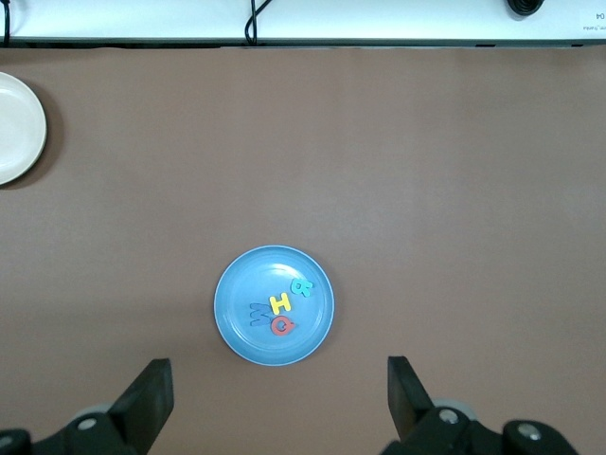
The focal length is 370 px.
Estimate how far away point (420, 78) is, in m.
0.661
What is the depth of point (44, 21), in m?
0.644
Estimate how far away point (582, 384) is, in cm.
63.8
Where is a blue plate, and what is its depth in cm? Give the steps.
Position in the image: (275, 299)
Opposite edges: (274, 245), (274, 365)
Size in the image = 365 - 245 = 120 px
True size ≈ 19.7 cm
Distance = focal length × true size / size in the image = 370 × 19.7 / 120 = 60.7 cm
